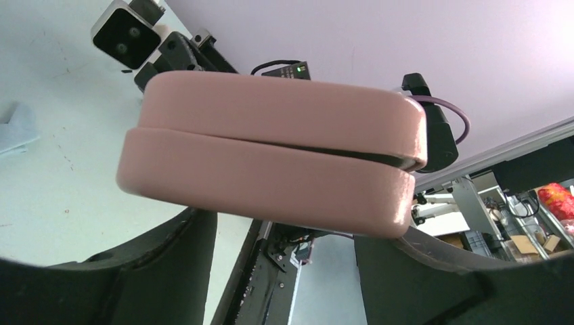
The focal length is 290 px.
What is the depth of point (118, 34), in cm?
24.8
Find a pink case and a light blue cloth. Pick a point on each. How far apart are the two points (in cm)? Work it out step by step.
Pink case: at (226, 137), depth ~ 7.6 cm
Light blue cloth: at (18, 132), depth ~ 32.1 cm
Difference across the image ~ 28.6 cm
Depth difference = 32.1 - 7.6 = 24.5 cm
Total distance = sqrt(difference across the image**2 + depth difference**2) = sqrt(28.6**2 + 24.5**2) = 37.7 cm
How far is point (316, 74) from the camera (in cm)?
77.9
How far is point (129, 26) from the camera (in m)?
0.249
